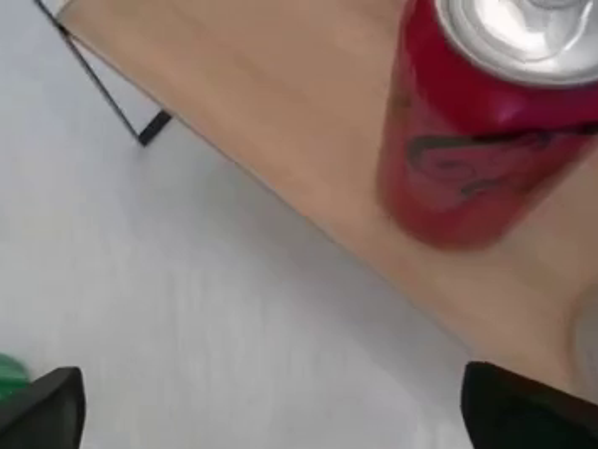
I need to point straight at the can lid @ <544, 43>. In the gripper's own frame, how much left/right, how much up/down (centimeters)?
right: 6.2, then up: 6.8
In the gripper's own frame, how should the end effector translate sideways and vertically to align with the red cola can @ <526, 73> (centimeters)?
right: 5.6, then up: 6.1
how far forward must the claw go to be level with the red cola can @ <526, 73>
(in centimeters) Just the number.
3.4
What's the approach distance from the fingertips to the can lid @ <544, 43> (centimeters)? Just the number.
3.9
